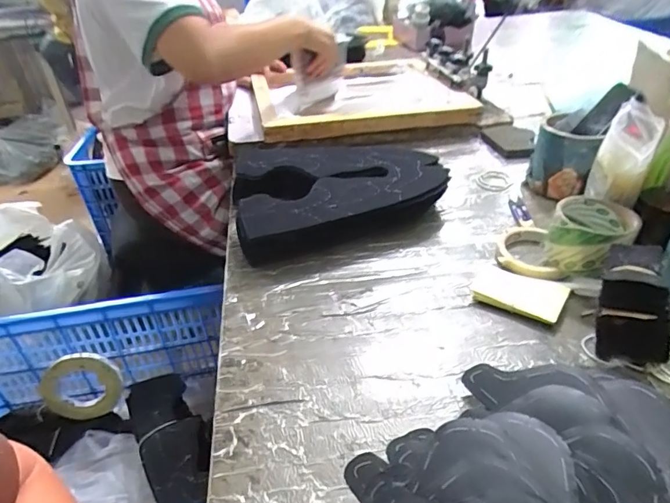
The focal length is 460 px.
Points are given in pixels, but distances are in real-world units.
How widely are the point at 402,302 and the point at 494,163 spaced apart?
0.403 meters

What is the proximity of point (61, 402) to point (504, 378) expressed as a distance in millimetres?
811

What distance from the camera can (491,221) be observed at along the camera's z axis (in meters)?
0.653

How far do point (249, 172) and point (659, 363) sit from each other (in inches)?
21.47

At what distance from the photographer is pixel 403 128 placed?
33.93 inches

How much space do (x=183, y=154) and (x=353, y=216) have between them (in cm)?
46.2

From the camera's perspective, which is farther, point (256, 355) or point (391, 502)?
point (256, 355)

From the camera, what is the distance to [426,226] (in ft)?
2.136

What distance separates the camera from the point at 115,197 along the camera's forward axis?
4.358 ft

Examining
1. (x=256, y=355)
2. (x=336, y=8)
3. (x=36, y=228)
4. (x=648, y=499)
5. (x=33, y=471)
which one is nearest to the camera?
(x=33, y=471)

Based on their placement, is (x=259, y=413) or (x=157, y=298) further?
(x=157, y=298)

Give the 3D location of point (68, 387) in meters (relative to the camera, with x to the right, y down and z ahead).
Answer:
(-0.519, 0.264, 0.896)

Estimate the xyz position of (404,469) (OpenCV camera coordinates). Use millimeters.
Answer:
(53, 167, 352)

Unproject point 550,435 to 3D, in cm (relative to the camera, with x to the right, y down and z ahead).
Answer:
(16.5, 14.1, 35.1)

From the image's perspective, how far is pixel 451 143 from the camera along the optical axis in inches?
34.06

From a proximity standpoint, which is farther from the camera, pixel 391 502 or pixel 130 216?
pixel 130 216

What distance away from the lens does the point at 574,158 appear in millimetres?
640

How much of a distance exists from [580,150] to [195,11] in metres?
0.578

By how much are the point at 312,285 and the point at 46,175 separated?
2408 mm

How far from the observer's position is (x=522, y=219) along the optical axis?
2.090 ft

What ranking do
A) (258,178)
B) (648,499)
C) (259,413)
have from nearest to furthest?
(648,499) → (259,413) → (258,178)

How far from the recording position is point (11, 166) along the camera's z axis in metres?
2.406

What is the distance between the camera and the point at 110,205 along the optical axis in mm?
1362
